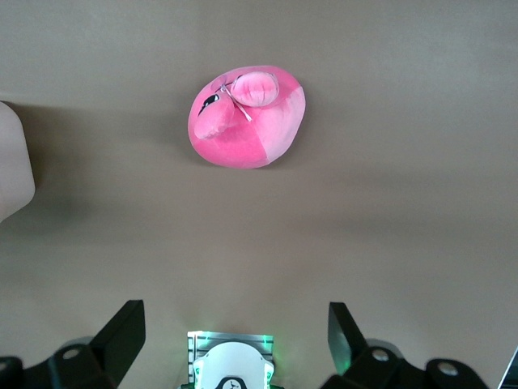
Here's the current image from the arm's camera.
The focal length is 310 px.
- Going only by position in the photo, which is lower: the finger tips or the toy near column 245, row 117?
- In the photo, the finger tips appear lower than the toy near column 245, row 117.
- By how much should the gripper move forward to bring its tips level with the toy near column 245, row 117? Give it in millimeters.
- 244 mm along the approach axis.
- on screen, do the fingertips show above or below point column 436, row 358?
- The fingertips appear above point column 436, row 358 in the image.
